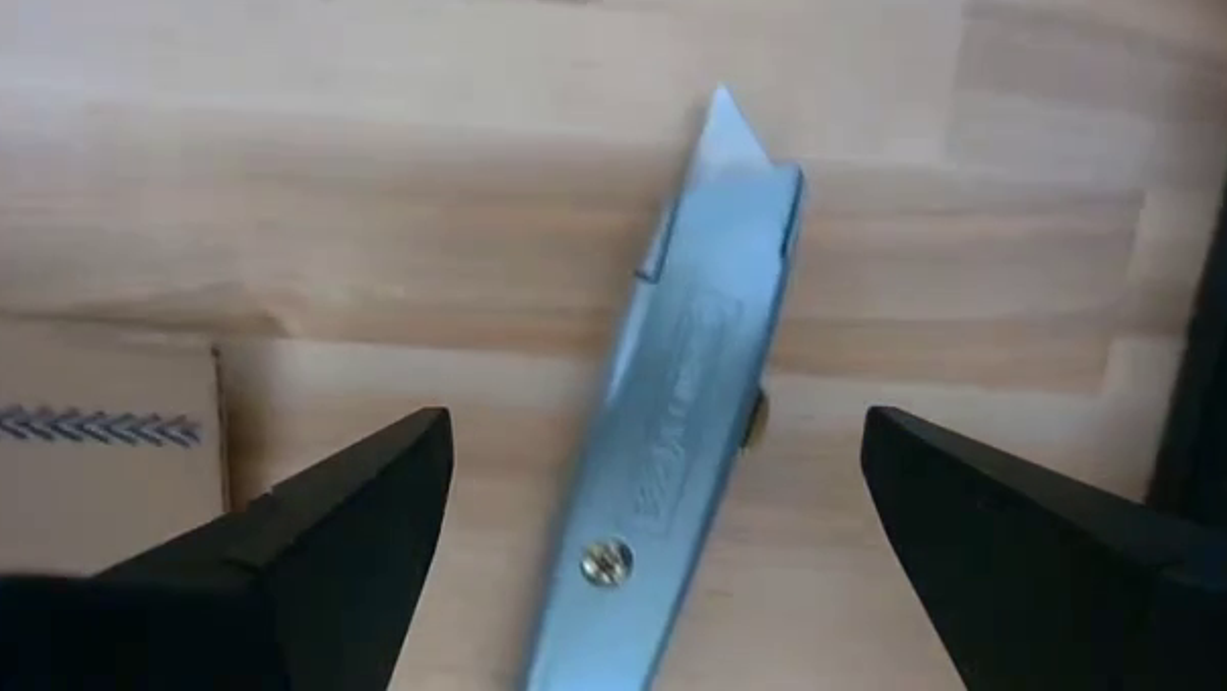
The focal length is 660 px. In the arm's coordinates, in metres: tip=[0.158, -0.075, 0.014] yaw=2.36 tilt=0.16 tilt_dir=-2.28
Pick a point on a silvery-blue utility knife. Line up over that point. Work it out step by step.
Silvery-blue utility knife: at (663, 437)
Going straight down, the gripper lands at: (657, 404)
Offset right in the picture ≈ 0.001 m
Offset up in the picture ≈ -0.006 m
Picture right, in the arm's axes = (cos(yaw), sin(yaw)) = (cos(2.36), sin(2.36)) = (-0.710, 0.704)
Picture up, in the arm's axes = (-sin(yaw), cos(yaw)) = (-0.704, -0.710)
Move = offset right × picture right + offset up × picture up = 0.001 × (-0.710, 0.704) + (-0.006) × (-0.704, -0.710) = (0.004, 0.005) m
Goal = tip + move = (0.158, -0.075) + (0.004, 0.005) = (0.162, -0.070) m
Length of the move = √(0.004² + 0.005²) = 0.006 m
Lined up before the move (within 0.02 m)? 0.006 < 0.02, so yes
